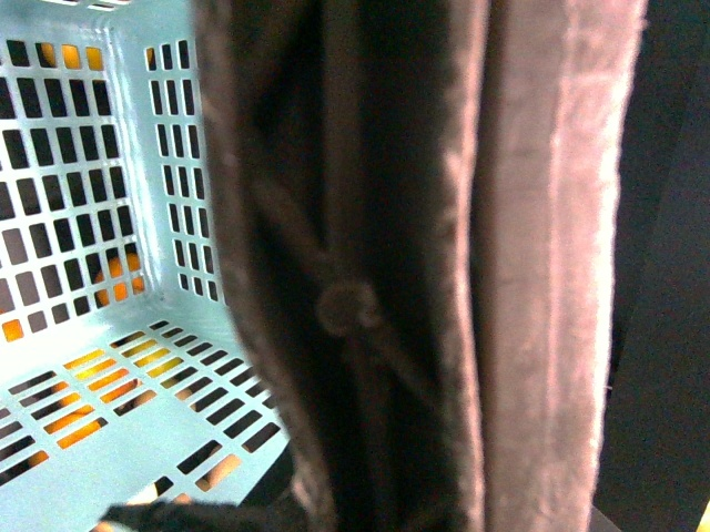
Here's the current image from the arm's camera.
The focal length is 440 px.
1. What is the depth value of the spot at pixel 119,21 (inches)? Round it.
10in
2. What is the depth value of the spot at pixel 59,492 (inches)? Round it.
8in
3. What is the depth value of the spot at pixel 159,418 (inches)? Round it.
10in
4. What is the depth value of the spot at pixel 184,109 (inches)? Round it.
11in
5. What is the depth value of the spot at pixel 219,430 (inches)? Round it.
9in
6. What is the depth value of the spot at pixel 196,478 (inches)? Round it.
8in
